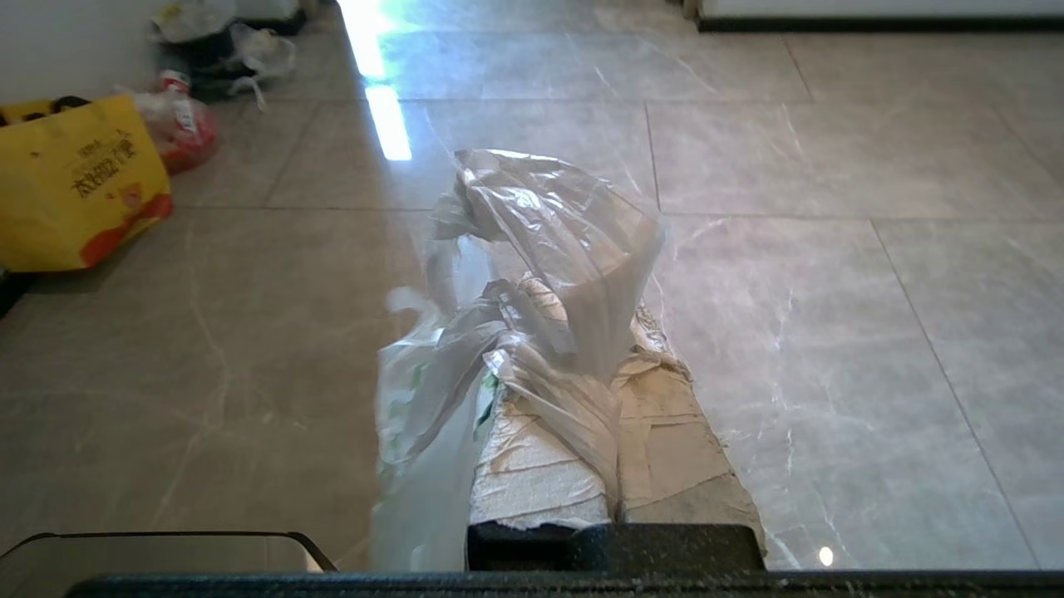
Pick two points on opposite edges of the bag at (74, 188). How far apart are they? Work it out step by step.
Real size ≈ 25.0 cm
Opposite edges: (54, 115), (95, 263)
Apparent size = √((95 - 54)² + (263 - 115)²) = 154 px
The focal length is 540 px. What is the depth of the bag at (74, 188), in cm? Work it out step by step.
Depth = focal length · real size / apparent size = 540 · 25.0 / 154 = 87.7 cm
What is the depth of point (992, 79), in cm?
135.5
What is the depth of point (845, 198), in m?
1.08
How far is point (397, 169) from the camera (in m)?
1.18
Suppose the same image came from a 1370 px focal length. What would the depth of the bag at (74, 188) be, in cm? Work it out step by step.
Depth = focal length · real size / apparent size = 1370 · 25.0 / 154 = 222.4 cm
